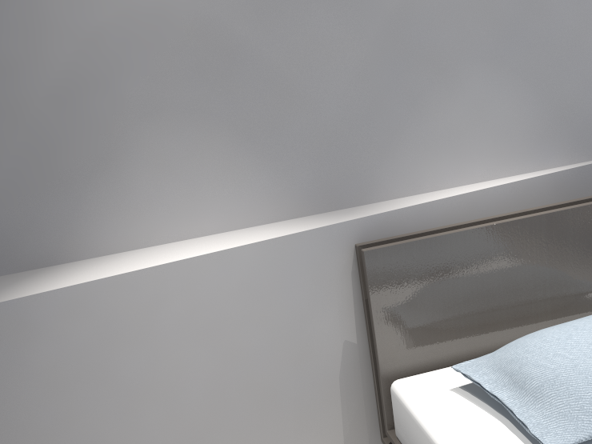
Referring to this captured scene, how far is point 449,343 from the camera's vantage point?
221 cm

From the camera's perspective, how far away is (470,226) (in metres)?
2.22

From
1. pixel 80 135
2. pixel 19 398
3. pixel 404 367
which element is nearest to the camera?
pixel 19 398

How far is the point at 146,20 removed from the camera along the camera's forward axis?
2.01 metres

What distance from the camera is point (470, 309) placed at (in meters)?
2.20

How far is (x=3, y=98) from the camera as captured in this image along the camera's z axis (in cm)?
197

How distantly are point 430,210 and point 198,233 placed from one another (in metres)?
0.73

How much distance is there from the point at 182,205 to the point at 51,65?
550mm

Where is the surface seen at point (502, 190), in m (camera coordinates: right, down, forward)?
(0.67, -0.10, 2.31)

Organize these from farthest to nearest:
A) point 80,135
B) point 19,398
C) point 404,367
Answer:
point 404,367 > point 80,135 > point 19,398

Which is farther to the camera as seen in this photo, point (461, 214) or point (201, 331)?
point (461, 214)

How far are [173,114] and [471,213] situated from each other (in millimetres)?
992

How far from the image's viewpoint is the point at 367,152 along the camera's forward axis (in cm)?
225

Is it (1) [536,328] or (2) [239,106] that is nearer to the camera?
(2) [239,106]

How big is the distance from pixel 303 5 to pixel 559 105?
935 mm

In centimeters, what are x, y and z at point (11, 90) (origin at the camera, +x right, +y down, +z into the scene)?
(-80, -37, 197)

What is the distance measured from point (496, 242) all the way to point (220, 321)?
0.87m

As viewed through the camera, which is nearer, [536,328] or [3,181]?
[3,181]

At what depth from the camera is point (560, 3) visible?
2292 mm

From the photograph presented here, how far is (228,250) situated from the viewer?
2.03 metres

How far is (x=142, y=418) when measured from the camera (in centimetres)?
205

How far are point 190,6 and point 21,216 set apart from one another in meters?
0.78

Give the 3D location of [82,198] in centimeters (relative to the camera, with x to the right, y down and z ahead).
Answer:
(-63, -7, 208)
